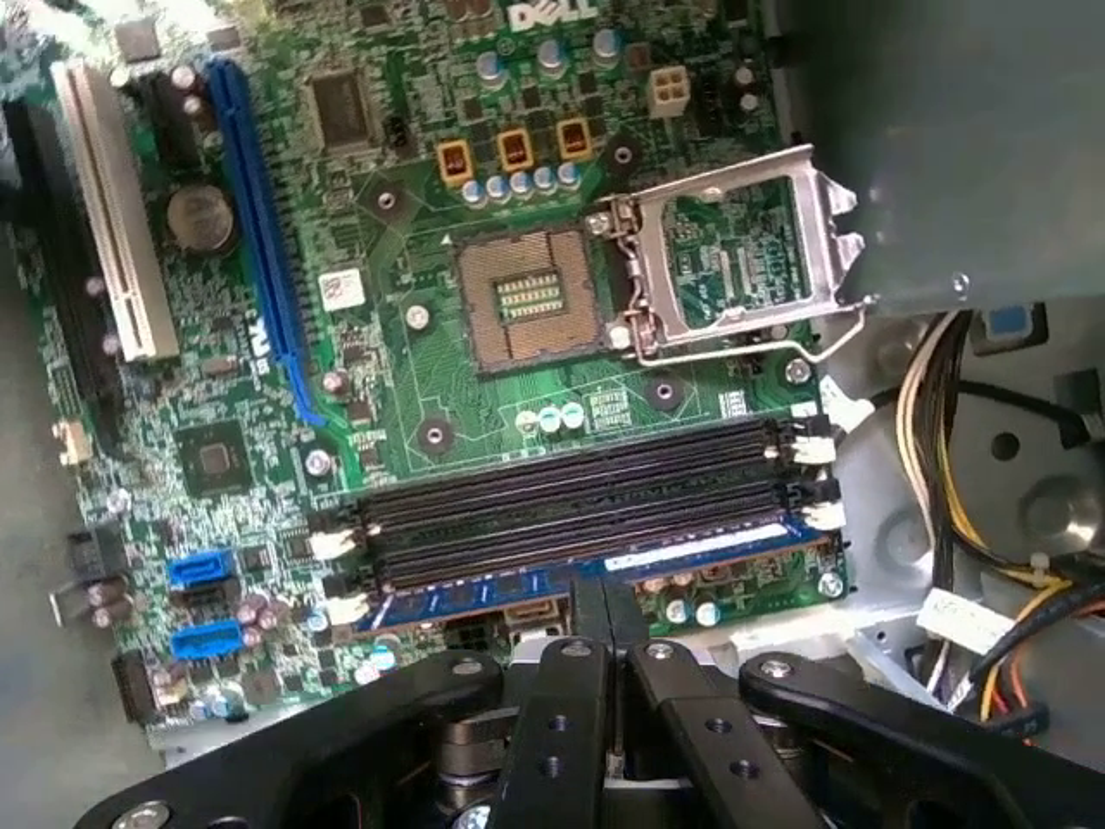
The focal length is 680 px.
how far the green motherboard located at (397,372) from the ram located at (700,556)
Roughly is fine. Answer: 11 centimeters.
Is the empty square processor socket located at (522,297) more than 2 centimeters in width? Answer: Yes.
